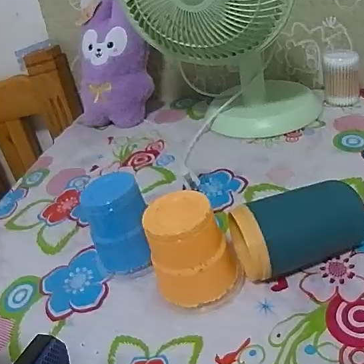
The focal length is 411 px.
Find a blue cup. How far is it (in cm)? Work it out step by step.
Pixel: (118, 224)
Endpoints: (97, 178), (138, 270)
Size in the image = √((138 − 97)² + (270 − 178)²) = 101 px
Actual size ≈ 9.1 cm
Distance from the camera = focal length × actual size / size in the image = 411 × 9.1 / 101 = 37.0 cm
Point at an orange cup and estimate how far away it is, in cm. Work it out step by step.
Pixel: (191, 251)
Endpoints: (169, 193), (208, 304)
Size in the image = √((208 − 169)² + (304 − 193)²) = 118 px
Actual size ≈ 9.2 cm
Distance from the camera = focal length × actual size / size in the image = 411 × 9.2 / 118 = 32.0 cm
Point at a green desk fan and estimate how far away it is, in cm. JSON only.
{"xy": [214, 13], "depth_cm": 41.4}
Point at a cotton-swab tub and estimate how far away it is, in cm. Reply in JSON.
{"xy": [341, 78], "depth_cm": 57.0}
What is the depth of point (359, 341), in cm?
28.3
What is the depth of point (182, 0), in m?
0.403
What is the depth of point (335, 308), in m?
0.311
